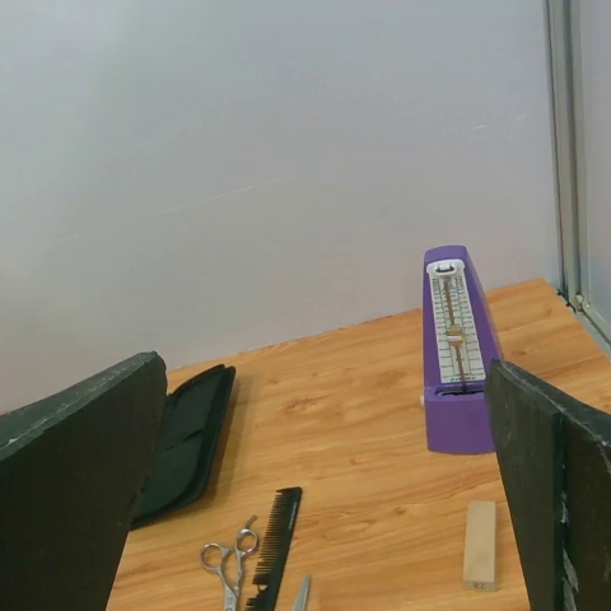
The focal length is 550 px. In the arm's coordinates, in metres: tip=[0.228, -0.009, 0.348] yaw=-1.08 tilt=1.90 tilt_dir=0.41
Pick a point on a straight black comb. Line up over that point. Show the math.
Straight black comb: pixel (288, 497)
Going straight down, the gripper lands: below the picture
Error right in the picture ≈ -0.144 m
Error up in the picture ≈ 0.254 m
Picture right, in the arm's axes = (cos(yaw), sin(yaw)) = (cos(-1.08), sin(-1.08)) = (0.471, -0.882)
Picture up, in the arm's axes = (-sin(yaw), cos(yaw)) = (0.882, 0.471)
Move = error right * picture right + error up * picture up = -0.144 * (0.471, -0.882) + 0.254 * (0.882, 0.471) = (0.156, 0.247) m
Target = tip + move = (0.228, -0.009) + (0.156, 0.247) = (0.384, 0.238) m
Distance to move = sqrt(0.156^2 + 0.247^2) = 0.292 m
Lined up to begin with (within 0.02 m)? 0.292 >= 0.02, so no
